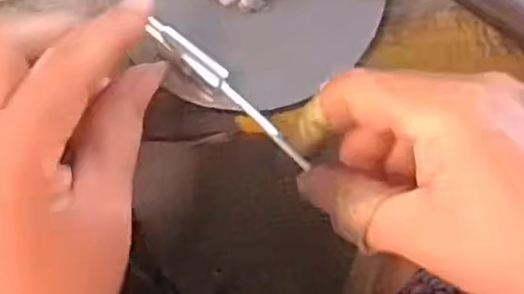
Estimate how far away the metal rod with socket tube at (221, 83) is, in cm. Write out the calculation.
Opposite edges: (145, 28), (309, 163)
Physical size ≈ 9.3 cm
Size in the image = √((309 − 145)² + (163 − 28)²) = 212 px
Focal length ≈ 680 px
Distance from the camera = focal length × physical size / size in the image = 680 × 9.3 / 212 = 29.8 cm
